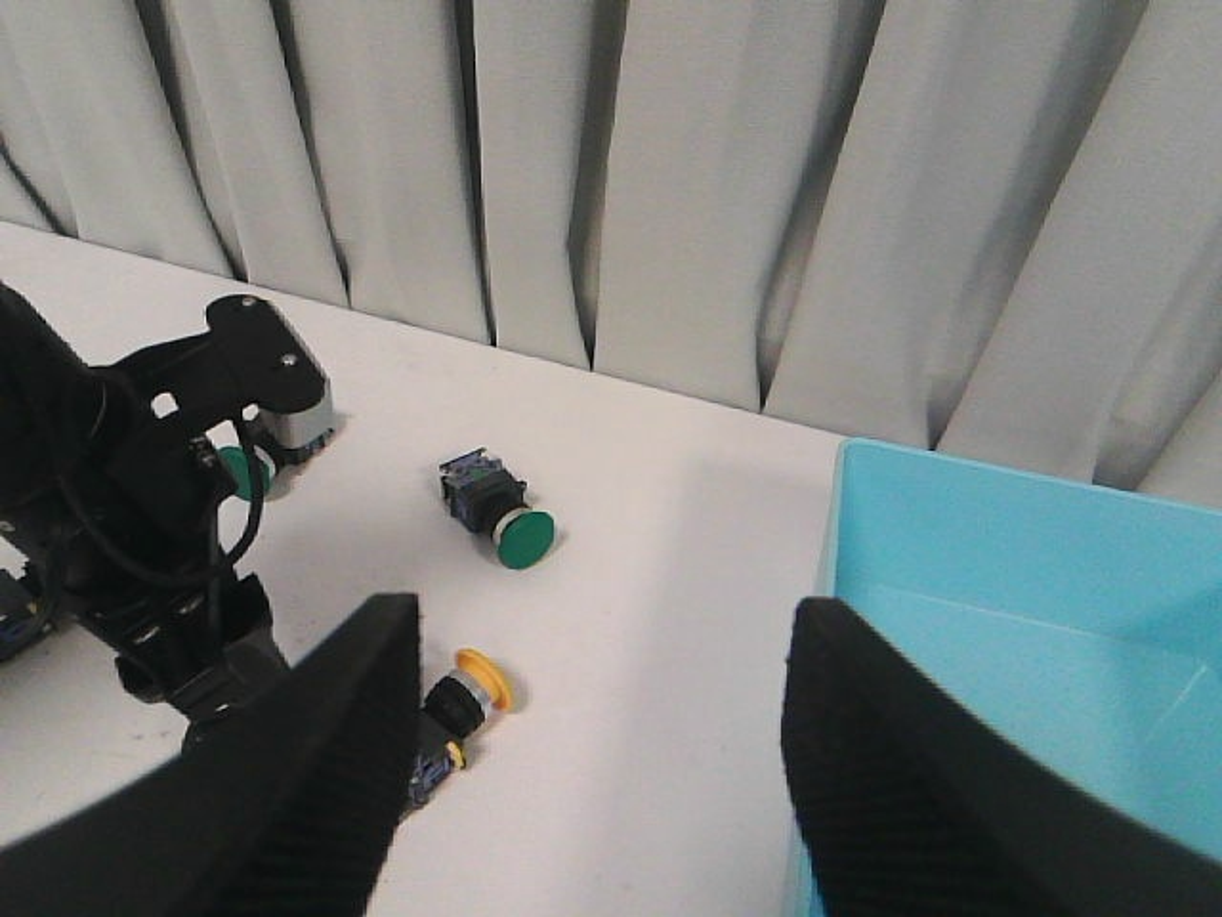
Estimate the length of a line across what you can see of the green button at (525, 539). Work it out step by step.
Physical span ≈ 3.7 cm
Endpoints: (503, 562), (549, 516)
Span in pixels = √((549 - 503)² + (562 - 516)²) = 65 px
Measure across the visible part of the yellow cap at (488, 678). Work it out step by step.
Physical span ≈ 3.5 cm
Endpoints: (462, 650), (511, 703)
Span in pixels = √((511 - 462)² + (703 - 650)²) = 72 px
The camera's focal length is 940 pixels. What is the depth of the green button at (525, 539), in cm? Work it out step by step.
Distance = focal length · physical span / span in pixels = 940 · 3.7 / 65 = 53.5 cm
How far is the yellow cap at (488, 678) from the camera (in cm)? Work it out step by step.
Distance = focal length · physical span / span in pixels = 940 · 3.5 / 72 = 45.7 cm
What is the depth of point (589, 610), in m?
0.530
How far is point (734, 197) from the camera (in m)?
0.538
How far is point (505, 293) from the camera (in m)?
0.656
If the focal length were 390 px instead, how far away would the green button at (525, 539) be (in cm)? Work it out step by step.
Distance = focal length · physical span / span in pixels = 390 · 3.7 / 65 = 22.2 cm
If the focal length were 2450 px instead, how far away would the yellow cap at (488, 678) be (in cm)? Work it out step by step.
Distance = focal length · physical span / span in pixels = 2450 · 3.5 / 72 = 119.1 cm
